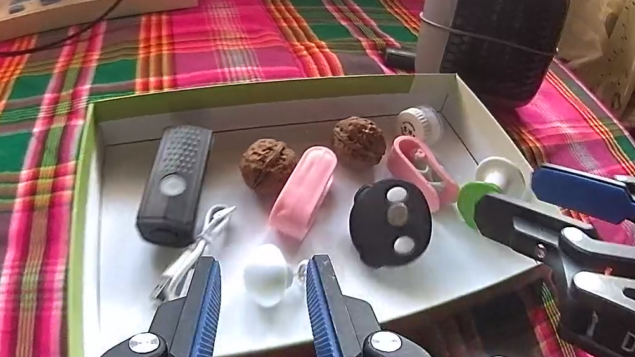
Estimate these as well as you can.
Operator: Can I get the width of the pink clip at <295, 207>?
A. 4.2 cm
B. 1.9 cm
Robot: B
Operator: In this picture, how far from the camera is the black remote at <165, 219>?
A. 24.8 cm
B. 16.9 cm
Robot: B
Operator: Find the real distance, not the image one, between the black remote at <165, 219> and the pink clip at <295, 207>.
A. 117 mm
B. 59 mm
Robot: B
